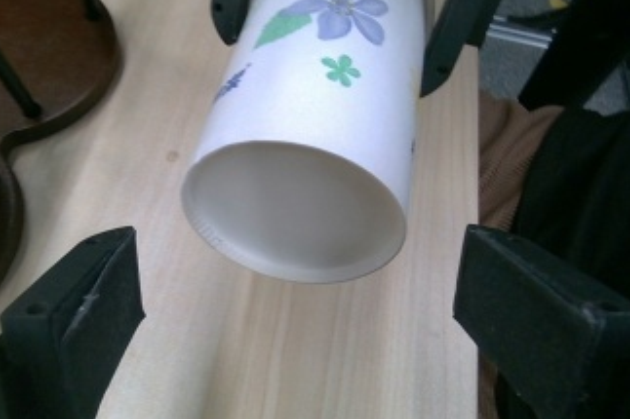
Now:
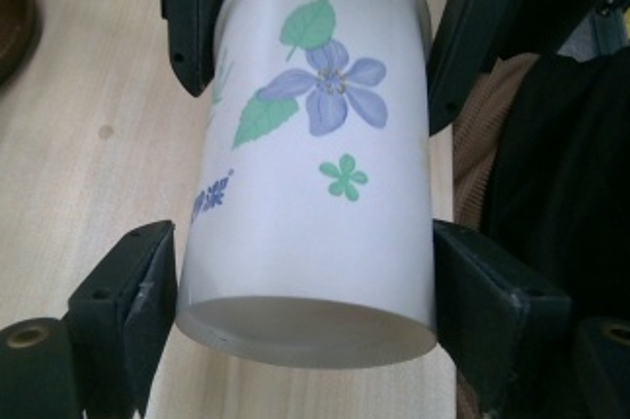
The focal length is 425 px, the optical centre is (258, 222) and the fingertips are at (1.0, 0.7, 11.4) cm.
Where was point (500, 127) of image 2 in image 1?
[525, 173]
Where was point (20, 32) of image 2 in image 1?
[107, 70]
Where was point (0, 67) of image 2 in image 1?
[89, 98]
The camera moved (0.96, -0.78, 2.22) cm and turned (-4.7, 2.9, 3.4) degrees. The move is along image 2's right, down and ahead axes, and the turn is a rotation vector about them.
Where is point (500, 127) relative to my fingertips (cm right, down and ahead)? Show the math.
Match in image 1: (525, 173)
Lens distortion: small
With the camera's turn undone = (525, 173) rotated by (4.7, -2.9, -3.4) degrees = (495, 124)
Parallax in x = 495 − 500 = -5 px, too small to triangulate
Estimated depth ≈ 26.8 cm
Right of the camera ≈ 15.4 cm
Down from the camera ≈ -6.1 cm
From the fingertips = (right, down, depth) − fingertips = (15.4, -6.1, 26.8) − (1.0, 0.7, 11.4) = (14.4, -6.8, 15.4) cm
If I closed now, would that point be between the fingertips? no
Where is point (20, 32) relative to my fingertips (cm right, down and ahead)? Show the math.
Match in image 1: (107, 70)
Lens distortion: small
With the camera's turn undone = (107, 70) rotated by (4.7, -2.9, -3.4) degrees = (66, 36)
Parallax in x = 66 − 20 = 46 px
Pixels from centre = 66 − 258 = -192 px
Depth = (focal length × move right − pixels from centre × move ahead) / parallax = (425 × 0.96 − (-192) × 2.22) / 46 = (408 − (-426.24)) / 46 = 834.24 / 46 = 18.1 cm
Right of the camera = (x − centre x) × depth / focal length = (20 − 258) × 18.1 / 425 = -10.1 cm
Down from the camera = (y − centre y) × depth / focal length = (32 − 222) × 18.1 / 425 = -8.1 cm
From the fingertips = (right, down, depth) − fingertips = (-10.1, -8.1, 18.1) − (1.0, 0.7, 11.4) = (-11.1, -8.8, 6.7) cm
If I closed now, would that point be between the fingertips? no
